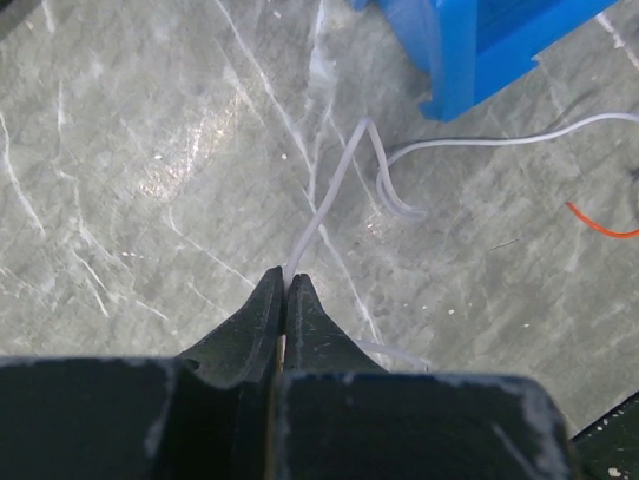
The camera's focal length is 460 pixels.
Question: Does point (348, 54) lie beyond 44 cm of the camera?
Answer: No

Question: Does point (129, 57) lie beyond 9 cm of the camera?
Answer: Yes

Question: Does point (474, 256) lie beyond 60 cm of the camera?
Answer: No

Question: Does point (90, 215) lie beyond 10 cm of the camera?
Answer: Yes

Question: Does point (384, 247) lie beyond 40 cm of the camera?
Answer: No

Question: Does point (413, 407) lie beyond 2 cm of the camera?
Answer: Yes

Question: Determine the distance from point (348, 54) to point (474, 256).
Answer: 12.5 cm

